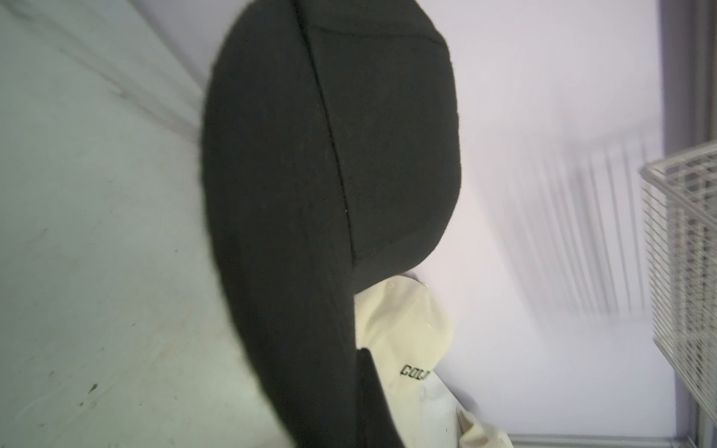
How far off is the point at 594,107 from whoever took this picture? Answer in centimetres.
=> About 23.2 centimetres from the camera.
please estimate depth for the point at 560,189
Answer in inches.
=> That's 11.1 inches.
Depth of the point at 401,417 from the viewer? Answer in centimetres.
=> 31.1 centimetres, roughly.
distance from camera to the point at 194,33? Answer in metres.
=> That's 0.259 metres.
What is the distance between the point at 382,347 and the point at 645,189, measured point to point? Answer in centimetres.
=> Around 32.2 centimetres.
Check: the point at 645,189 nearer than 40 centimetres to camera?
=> Yes
